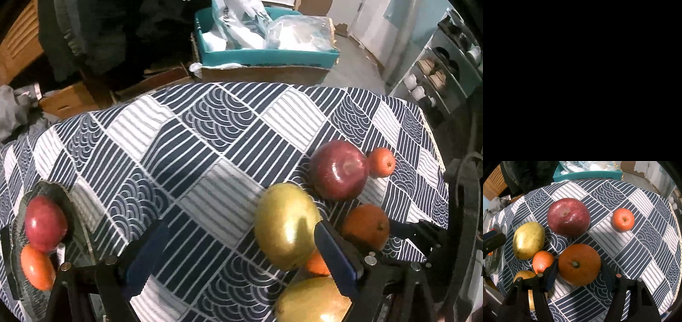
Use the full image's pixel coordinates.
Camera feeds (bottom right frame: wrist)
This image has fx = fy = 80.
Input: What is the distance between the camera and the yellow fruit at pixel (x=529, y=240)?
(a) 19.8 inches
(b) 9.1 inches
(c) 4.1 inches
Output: (c)
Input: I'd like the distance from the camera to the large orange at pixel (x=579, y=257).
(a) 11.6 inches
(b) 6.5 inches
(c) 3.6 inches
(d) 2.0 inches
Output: (c)
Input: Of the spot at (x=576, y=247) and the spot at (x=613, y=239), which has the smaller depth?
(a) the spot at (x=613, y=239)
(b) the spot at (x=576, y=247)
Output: (b)
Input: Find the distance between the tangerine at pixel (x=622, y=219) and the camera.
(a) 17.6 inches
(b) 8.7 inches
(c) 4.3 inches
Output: (c)
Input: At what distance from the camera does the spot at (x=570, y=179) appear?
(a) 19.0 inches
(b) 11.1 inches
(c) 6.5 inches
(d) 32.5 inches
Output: (b)
